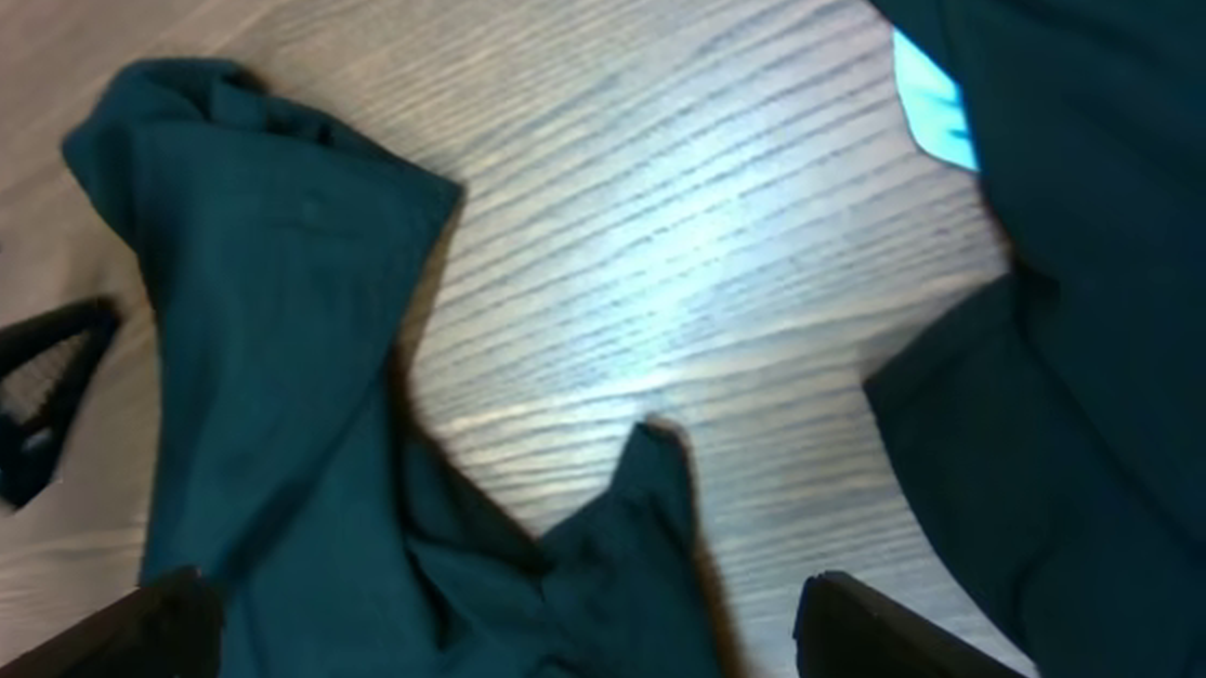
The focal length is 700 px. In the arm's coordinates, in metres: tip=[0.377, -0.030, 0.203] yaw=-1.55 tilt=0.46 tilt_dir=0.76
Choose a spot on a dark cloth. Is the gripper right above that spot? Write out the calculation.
Dark cloth: at (423, 627)
Going straight down, the gripper lands at: (670, 389)
Offset right in the picture ~ -0.109 m
Offset up in the picture ~ -0.117 m
Picture right, in the arm's axes = (cos(yaw), sin(yaw)) = (cos(-1.55), sin(-1.55)) = (0.021, -1.000)
Picture up, in the arm's axes = (-sin(yaw), cos(yaw)) = (1.000, 0.021)
Move = offset right * picture right + offset up * picture up = -0.109 * (0.021, -1.000) + (-0.117) * (1.000, 0.021) = (-0.119, 0.107) m
New position = tip + move = (0.377, -0.030) + (-0.119, 0.107) = (0.258, 0.077) m
Distance to move = sqrt((-0.119)**2 + 0.107**2) = 0.160 m
Lined up (within 0.02 m)? 0.160 >= 0.02, so no
